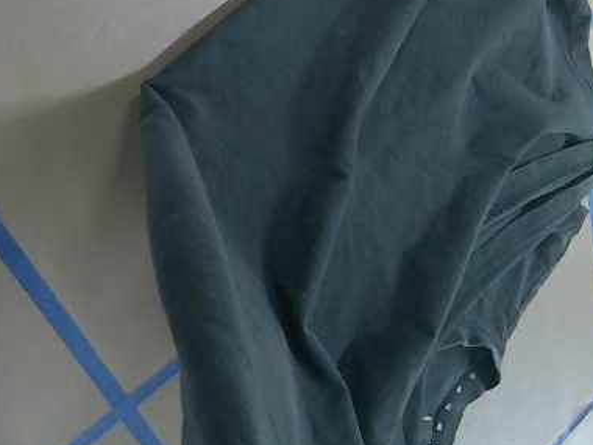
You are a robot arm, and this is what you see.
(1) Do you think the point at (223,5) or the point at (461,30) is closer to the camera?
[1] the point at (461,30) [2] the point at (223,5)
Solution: 2
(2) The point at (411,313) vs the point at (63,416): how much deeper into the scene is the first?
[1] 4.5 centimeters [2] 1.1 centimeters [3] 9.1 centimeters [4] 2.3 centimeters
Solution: 3
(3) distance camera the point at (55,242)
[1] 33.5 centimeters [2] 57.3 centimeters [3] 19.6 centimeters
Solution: 1
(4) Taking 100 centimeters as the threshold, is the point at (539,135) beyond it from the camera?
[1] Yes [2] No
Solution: 2
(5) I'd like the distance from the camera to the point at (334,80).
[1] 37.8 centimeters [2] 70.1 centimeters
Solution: 1
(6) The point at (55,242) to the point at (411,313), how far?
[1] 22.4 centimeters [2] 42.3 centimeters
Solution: 1
